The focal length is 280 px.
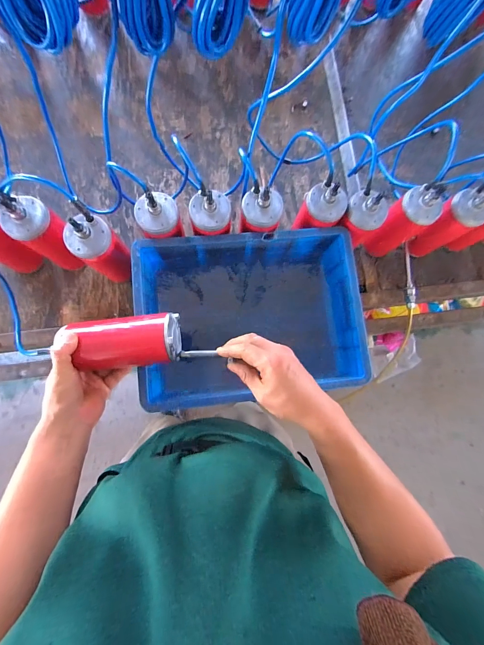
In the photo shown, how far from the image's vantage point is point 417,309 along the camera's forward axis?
1253 millimetres

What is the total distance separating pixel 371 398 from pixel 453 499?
0.670 meters

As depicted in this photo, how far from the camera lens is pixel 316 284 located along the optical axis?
1.959ft

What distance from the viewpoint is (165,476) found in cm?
32.1

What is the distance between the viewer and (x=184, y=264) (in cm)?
57.6

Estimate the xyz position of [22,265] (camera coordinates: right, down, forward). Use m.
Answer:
(-0.452, -0.116, 0.574)

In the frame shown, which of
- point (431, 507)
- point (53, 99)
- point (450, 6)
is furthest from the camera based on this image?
point (431, 507)

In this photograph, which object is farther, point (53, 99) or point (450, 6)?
point (53, 99)

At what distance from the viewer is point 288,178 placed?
678 mm

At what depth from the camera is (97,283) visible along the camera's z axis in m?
0.614

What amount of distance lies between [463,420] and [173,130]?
1702 mm

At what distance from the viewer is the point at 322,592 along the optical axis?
0.631 ft

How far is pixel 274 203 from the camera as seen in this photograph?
49.2 cm

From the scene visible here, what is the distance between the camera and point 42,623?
0.591 ft

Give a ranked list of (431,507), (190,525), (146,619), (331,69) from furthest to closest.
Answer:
(431,507), (331,69), (190,525), (146,619)

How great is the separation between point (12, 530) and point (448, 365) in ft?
5.860

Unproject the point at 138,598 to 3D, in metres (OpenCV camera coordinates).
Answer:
(-0.070, 0.186, 0.189)

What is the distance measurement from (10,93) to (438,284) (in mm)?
1106

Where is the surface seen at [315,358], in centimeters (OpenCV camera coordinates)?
(16.6, 8.1, 62.7)

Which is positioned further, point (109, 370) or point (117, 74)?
point (117, 74)

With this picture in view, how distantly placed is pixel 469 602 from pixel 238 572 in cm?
21.3

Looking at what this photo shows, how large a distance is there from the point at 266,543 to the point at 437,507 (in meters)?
1.651

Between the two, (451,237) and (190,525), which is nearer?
(190,525)
